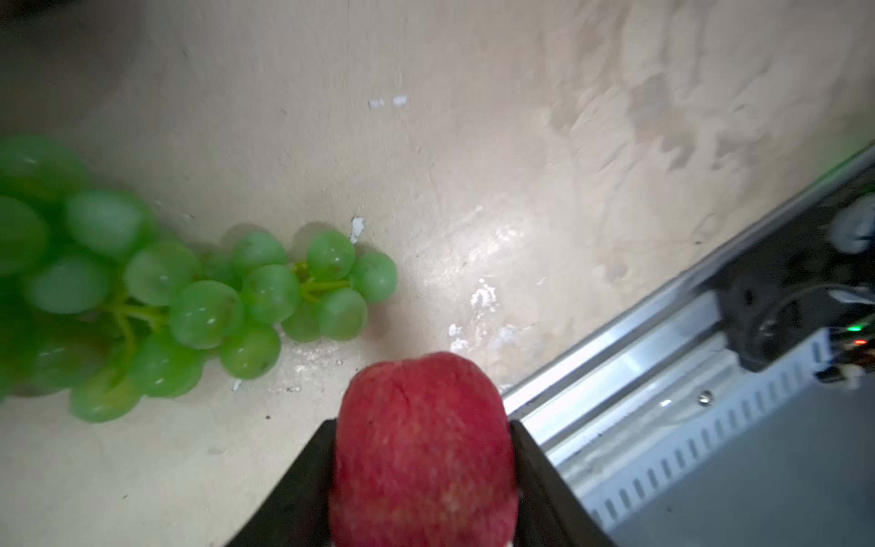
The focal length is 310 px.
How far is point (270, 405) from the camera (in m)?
0.138
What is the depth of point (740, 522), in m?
0.219
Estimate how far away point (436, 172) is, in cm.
13.2
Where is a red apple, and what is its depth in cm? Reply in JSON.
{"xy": [424, 487], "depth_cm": 6.7}
